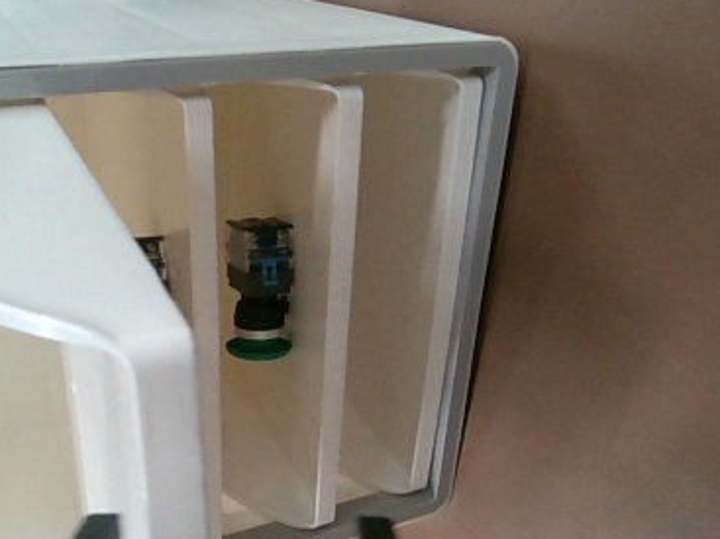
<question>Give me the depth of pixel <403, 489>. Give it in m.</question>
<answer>Around 0.462 m.</answer>
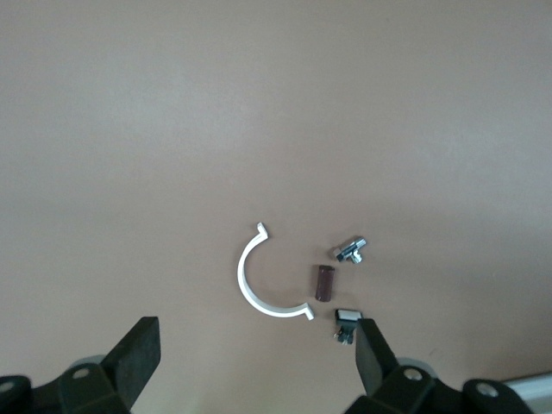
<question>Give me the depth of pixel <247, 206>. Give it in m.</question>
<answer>Around 0.604 m.</answer>
